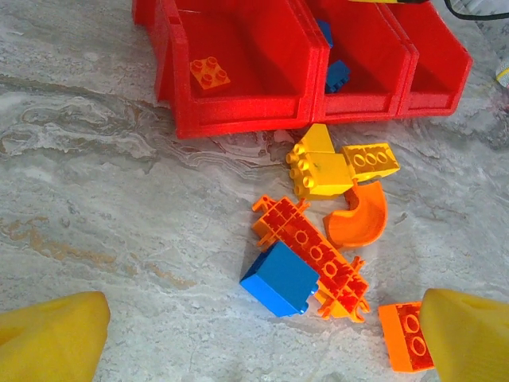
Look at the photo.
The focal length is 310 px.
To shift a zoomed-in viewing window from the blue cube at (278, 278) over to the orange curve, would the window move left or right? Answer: Right
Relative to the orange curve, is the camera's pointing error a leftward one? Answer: Yes
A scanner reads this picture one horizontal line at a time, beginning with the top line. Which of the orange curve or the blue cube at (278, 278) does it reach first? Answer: The orange curve
